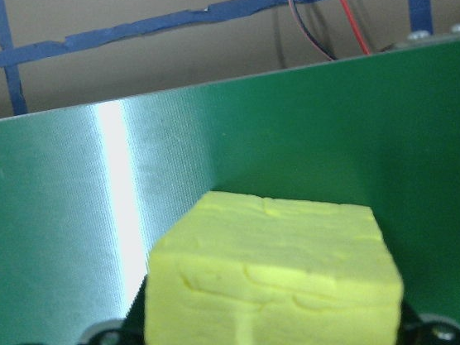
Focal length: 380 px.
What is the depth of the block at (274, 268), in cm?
10.2
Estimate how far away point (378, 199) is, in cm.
14.1
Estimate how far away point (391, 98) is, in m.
0.134
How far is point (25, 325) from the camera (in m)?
0.174
